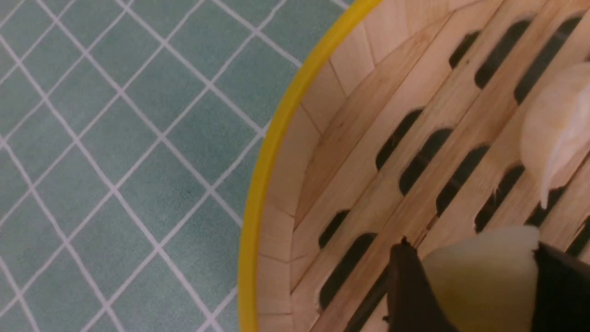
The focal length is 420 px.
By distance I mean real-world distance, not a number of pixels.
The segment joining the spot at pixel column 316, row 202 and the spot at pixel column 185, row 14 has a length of 185 mm.
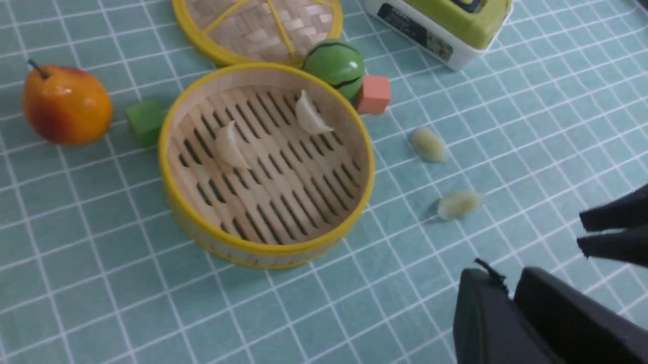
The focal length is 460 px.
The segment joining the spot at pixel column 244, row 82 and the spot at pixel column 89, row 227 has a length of 223 mm.
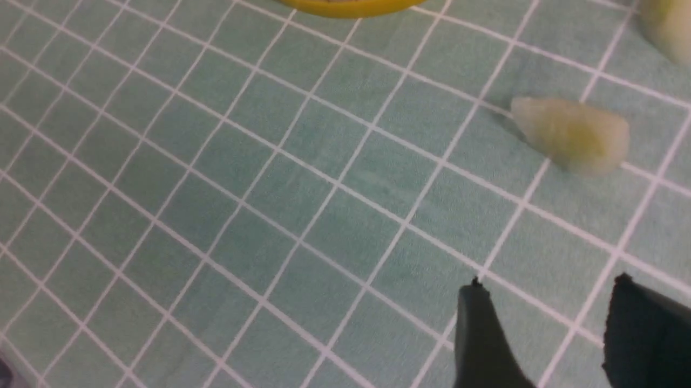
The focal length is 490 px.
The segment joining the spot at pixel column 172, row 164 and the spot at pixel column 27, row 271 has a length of 130 mm.
